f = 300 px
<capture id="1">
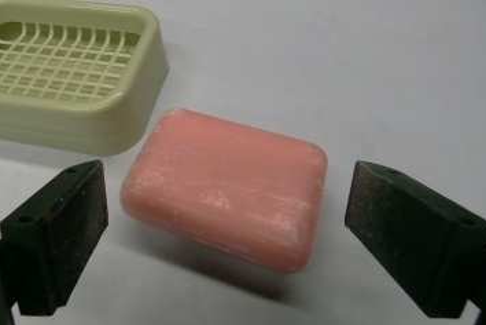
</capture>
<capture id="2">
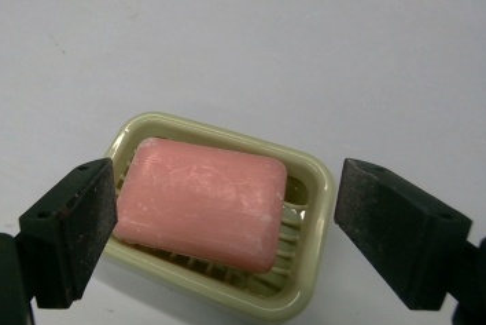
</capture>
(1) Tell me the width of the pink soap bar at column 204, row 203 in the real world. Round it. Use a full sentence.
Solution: Measured across, the pink soap bar at column 204, row 203 comes to 5 cm.
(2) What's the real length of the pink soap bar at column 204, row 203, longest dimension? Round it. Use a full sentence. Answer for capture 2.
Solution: Tip to tip, the pink soap bar at column 204, row 203 measures about 7 cm.
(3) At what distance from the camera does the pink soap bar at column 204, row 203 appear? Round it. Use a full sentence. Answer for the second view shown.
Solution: The estimated depth of the pink soap bar at column 204, row 203 from the camera is 14 cm.
